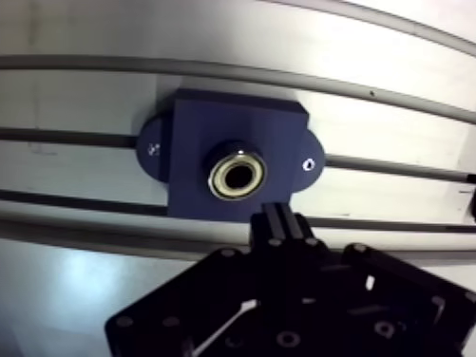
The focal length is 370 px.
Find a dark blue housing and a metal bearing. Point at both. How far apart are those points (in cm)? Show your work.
Dark blue housing: at (199, 123), depth ≈ 19.7 cm
Metal bearing: at (237, 176), depth ≈ 20.7 cm
Gap in the image plane ≈ 3.5 cm
Depth gap = 20.7 − 19.7 = 1.0 cm
Total distance = √(gap in the image plane² + depth gap²) = √(3.5² + 1.0²) = 3.6 cm
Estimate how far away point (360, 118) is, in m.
0.22
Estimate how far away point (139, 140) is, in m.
0.22
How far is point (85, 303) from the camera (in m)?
0.28
